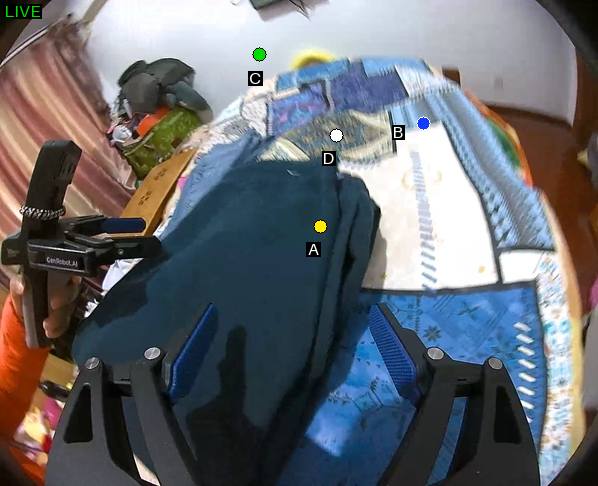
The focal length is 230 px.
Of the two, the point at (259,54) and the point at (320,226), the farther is the point at (259,54).
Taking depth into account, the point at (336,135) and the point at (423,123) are 15.9cm apart.
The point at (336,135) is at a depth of 36.6cm.
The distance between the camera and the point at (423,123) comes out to 30.4cm.
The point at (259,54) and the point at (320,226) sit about 155.6cm from each other.
